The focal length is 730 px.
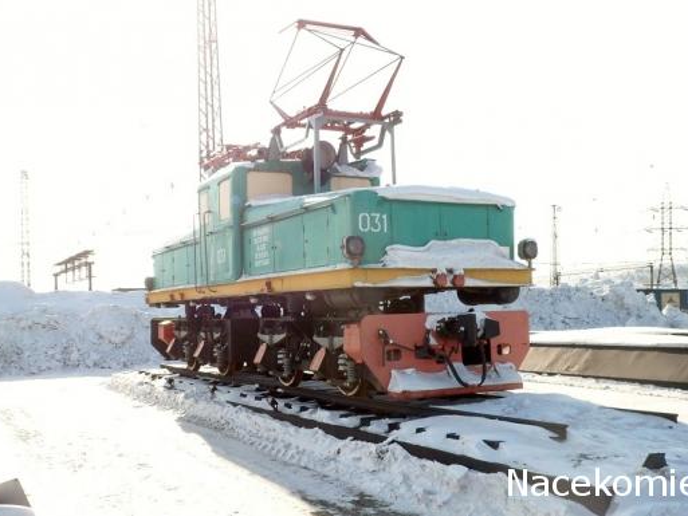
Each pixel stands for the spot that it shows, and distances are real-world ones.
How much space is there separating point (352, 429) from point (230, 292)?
150 inches

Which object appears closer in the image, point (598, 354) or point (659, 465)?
point (659, 465)

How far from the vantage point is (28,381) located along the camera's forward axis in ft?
51.7

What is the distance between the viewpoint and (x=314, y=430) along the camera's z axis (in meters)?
7.42

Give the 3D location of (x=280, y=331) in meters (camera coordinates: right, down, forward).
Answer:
(-0.80, 0.94, 9.26)

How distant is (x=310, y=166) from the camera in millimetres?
10243

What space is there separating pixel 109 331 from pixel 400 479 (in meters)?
16.0

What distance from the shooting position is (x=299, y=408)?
8.40 meters

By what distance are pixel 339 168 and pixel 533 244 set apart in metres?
2.99

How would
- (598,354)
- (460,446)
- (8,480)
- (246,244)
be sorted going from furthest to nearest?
(598,354)
(246,244)
(460,446)
(8,480)

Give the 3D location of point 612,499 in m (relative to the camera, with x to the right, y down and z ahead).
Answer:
(1.59, 1.43, 4.33)

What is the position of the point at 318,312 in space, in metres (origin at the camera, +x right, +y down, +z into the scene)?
(-0.31, 0.67, 8.94)

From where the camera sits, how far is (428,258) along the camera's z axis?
25.5 feet

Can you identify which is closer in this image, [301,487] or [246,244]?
[301,487]

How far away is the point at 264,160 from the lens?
10477 millimetres

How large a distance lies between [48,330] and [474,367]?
50.5 ft

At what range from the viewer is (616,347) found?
1232 centimetres

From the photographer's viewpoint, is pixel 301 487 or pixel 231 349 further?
pixel 231 349

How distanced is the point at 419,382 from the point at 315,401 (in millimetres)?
1818

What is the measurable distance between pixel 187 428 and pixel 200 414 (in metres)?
0.70

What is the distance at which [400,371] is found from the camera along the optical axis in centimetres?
747

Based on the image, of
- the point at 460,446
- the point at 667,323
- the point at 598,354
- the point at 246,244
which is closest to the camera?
the point at 460,446

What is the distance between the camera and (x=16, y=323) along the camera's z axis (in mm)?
19946
